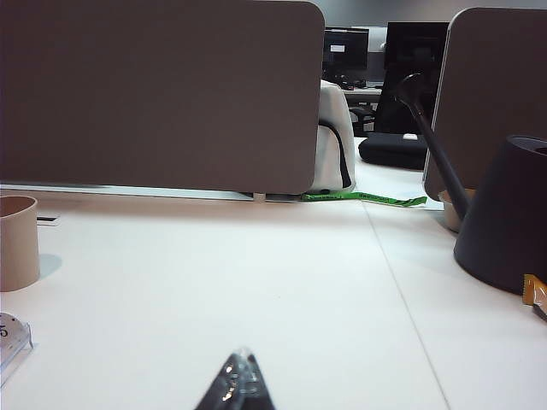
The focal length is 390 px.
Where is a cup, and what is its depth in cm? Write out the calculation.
Location: (20, 264)
Edges: (19, 196), (19, 289)
Apparent size = 289 − 196 = 93 px
Real size ≈ 10.9 cm
Distance from the camera = focal length × real size ÷ apparent size = 390 × 10.9 ÷ 93 = 45.7 cm
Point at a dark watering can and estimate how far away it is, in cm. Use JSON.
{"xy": [500, 243], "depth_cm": 46.5}
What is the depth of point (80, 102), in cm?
67.9
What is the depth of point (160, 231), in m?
0.600
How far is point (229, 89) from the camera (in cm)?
65.8
